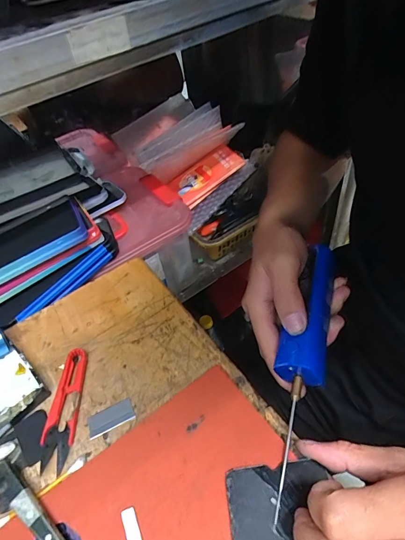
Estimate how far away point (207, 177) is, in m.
0.621
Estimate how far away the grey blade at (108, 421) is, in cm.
28.9
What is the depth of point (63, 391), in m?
0.288
